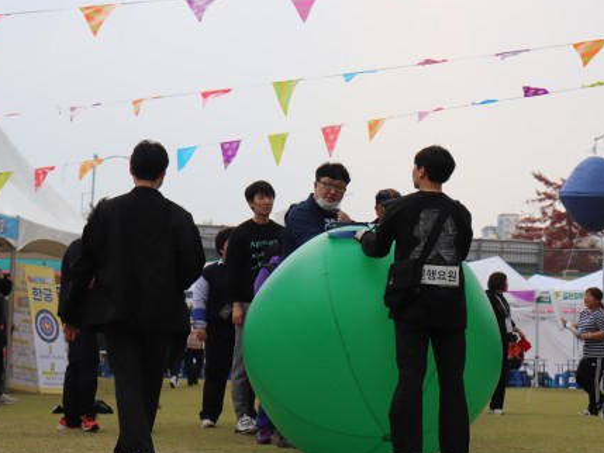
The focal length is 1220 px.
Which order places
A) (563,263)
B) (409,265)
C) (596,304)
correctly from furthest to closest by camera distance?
(563,263) → (596,304) → (409,265)

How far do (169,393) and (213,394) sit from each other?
8.63 metres

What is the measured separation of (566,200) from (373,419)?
16915mm

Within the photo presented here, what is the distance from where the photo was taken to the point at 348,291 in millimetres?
7284

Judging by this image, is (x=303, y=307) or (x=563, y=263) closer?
(x=303, y=307)

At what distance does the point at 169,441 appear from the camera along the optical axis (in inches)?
376

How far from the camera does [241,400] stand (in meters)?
10.2

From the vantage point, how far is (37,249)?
20.7 m

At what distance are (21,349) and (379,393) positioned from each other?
1218 centimetres

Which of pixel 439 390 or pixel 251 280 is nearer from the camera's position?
pixel 439 390

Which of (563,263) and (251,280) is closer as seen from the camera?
(251,280)

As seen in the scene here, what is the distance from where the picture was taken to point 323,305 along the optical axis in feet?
23.8

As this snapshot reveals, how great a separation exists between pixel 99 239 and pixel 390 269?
1.68 metres

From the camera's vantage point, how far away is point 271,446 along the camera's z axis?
8961mm

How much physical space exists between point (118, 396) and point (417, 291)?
178 cm

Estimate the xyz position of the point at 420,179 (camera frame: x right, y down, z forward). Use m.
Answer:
(0.71, -0.28, 7.29)

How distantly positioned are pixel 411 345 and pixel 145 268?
1578mm

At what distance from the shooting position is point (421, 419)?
23.1 ft

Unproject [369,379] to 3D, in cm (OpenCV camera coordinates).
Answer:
(40, 90, 718)

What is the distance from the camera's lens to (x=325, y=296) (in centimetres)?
728

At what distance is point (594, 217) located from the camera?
2319cm

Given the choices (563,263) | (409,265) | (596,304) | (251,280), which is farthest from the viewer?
(563,263)

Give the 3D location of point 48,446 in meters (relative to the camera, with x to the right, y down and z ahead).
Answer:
(-1.84, 1.60, 8.88)
